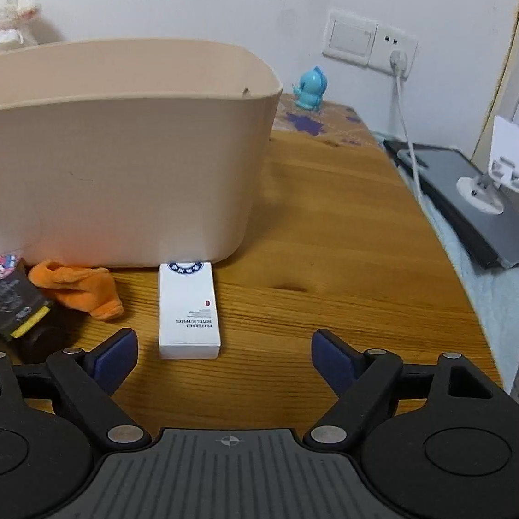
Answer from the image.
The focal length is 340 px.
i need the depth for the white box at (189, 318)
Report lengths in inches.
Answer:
7.1 inches
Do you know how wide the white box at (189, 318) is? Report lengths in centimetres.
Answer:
3.1 centimetres
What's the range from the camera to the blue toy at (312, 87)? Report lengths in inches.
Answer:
19.2 inches
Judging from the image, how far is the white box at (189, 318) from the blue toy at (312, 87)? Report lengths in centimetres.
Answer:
45.4 centimetres
